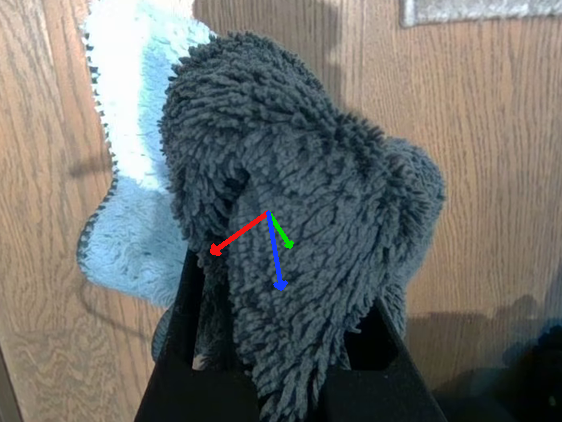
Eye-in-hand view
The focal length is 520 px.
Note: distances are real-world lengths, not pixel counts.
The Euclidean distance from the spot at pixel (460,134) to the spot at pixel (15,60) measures 381 millimetres.
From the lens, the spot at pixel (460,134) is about 477 millimetres away.
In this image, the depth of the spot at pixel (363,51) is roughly 444 millimetres.
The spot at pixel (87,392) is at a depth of 549 millimetres.
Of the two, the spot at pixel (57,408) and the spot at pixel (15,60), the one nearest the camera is the spot at pixel (15,60).
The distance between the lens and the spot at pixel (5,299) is 497 millimetres.
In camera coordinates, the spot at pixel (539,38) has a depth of 453 millimetres.
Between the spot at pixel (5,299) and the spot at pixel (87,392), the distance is 139 millimetres.
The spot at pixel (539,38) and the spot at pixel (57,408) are 590 millimetres apart.
